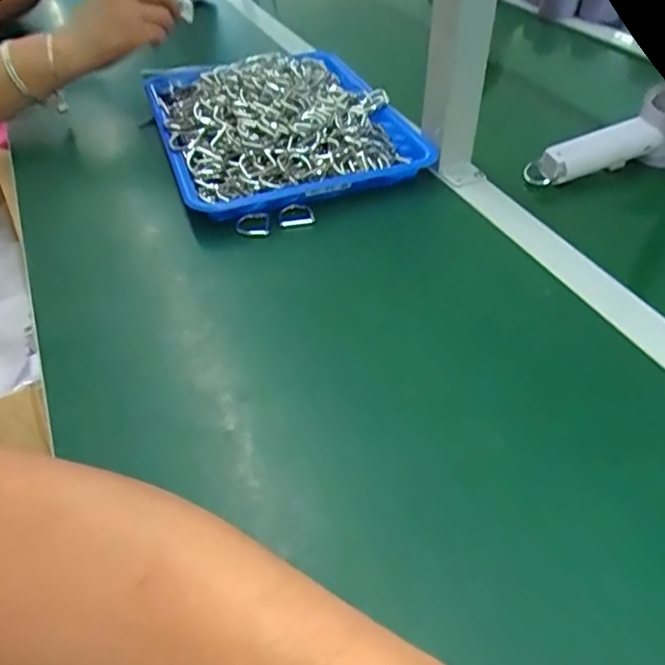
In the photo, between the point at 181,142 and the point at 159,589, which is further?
the point at 181,142

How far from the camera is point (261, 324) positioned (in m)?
0.43

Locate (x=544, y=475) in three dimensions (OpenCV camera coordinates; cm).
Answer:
(14.4, 9.7, 39.1)

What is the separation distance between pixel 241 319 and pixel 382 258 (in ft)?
0.42

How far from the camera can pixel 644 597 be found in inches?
14.90

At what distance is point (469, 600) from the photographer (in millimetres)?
379

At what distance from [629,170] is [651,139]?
40 millimetres

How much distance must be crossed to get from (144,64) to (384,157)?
1.057 ft

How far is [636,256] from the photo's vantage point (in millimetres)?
872

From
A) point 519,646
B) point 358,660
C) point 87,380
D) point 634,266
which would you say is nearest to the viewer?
point 358,660

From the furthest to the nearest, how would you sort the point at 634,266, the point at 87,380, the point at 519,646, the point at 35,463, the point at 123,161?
the point at 634,266 > the point at 123,161 > the point at 87,380 > the point at 519,646 > the point at 35,463

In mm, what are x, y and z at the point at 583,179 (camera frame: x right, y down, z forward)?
(259, -157, 595)

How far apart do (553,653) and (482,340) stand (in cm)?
21.3

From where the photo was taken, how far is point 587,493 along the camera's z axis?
38.9 centimetres

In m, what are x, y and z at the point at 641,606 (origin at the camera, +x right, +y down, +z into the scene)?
(0.202, 0.179, 0.378)

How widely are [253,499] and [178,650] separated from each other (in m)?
0.12

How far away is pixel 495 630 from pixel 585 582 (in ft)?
0.22

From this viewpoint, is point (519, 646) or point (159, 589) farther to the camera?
point (519, 646)

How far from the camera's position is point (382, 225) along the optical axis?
0.52m

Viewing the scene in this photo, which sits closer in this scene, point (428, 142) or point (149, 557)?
point (149, 557)

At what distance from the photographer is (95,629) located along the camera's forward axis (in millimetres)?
233

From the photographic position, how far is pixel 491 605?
38.1 cm

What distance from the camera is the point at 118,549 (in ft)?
0.79
